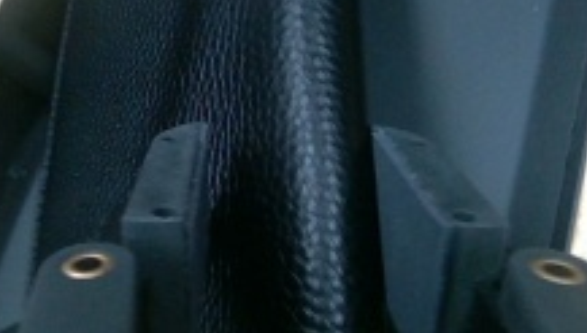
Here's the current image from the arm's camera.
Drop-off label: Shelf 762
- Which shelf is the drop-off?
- Shelf 762
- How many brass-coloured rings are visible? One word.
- Two
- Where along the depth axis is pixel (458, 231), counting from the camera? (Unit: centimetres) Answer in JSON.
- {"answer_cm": 7.2}
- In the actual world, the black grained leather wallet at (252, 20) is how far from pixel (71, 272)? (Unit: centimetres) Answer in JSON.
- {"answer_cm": 6.3}
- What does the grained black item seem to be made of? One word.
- Leather
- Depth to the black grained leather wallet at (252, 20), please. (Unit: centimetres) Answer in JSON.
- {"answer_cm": 11.1}
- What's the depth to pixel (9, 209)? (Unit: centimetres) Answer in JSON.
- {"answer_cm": 17.2}
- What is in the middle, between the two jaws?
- A black, grained leather-like item
